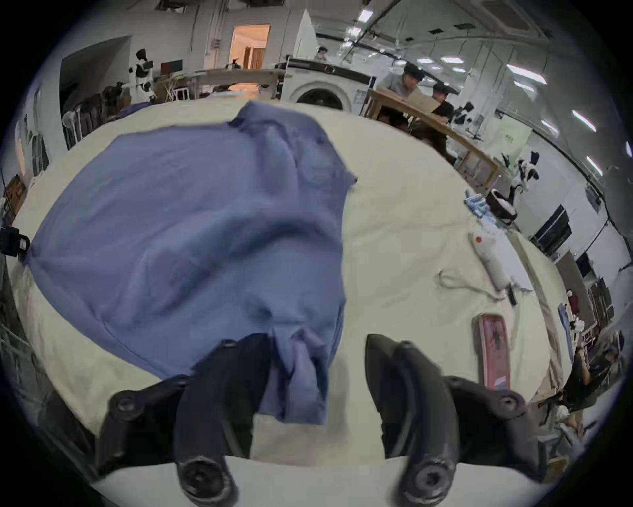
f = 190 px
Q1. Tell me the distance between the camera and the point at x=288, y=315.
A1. Approx. 12.7 centimetres

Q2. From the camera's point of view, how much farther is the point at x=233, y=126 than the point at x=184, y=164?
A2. Approx. 9.4 centimetres

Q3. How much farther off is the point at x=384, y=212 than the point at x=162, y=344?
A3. Approx. 15.4 centimetres

